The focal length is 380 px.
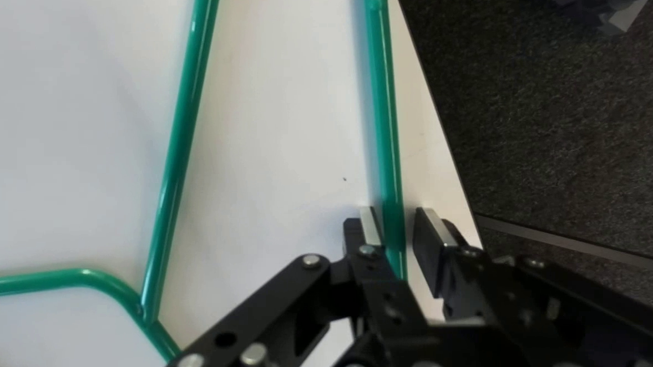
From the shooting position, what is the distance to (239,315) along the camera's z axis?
0.097 m

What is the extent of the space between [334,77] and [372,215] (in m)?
0.059

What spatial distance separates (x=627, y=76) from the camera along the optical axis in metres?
0.888

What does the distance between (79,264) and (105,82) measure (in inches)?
3.34

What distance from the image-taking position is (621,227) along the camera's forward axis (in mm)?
980

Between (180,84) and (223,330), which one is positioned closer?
(223,330)

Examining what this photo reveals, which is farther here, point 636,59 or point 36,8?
point 636,59

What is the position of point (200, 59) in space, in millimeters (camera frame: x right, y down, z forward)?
(-49, -49, 148)

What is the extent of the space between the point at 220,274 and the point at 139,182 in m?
0.055

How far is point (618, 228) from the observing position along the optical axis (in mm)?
980

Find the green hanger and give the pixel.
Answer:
[385,115]

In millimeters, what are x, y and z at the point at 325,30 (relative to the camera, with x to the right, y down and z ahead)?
(0, -60, 151)

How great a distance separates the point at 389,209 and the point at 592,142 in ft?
3.232

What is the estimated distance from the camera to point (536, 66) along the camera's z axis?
34.63 inches

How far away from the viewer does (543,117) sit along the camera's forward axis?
909 mm

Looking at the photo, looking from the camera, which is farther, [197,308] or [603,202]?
[603,202]

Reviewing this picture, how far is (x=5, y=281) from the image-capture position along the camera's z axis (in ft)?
0.563

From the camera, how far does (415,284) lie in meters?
0.179
